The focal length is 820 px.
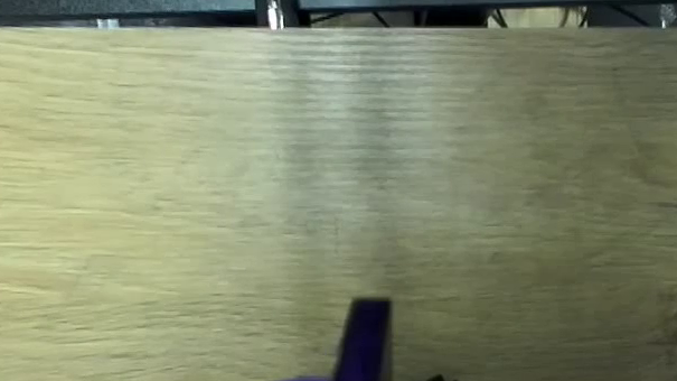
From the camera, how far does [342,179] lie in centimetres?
35.0

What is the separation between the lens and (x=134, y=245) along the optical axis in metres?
0.353

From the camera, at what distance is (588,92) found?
1.122 ft

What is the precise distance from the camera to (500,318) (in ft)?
1.143

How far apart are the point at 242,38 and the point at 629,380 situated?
0.221 metres

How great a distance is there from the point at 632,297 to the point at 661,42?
0.110 meters

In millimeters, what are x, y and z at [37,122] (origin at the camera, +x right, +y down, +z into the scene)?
(-120, -26, 354)

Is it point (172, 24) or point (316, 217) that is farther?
point (172, 24)

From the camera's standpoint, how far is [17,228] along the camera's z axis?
354mm

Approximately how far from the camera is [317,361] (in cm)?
35.1

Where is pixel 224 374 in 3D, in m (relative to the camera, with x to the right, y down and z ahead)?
(-0.048, 0.078, 0.350)

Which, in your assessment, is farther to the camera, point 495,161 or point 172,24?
point 172,24

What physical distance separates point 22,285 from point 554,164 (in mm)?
226

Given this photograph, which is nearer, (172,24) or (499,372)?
(499,372)

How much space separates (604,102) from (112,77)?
0.204 metres

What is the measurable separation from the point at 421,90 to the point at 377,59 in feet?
0.072

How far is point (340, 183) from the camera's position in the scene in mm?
350

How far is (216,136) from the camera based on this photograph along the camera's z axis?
0.352 meters

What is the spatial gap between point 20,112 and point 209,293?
0.104 meters

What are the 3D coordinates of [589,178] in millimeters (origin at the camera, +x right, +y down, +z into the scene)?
(107, -5, 343)

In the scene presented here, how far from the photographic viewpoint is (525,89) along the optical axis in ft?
1.129
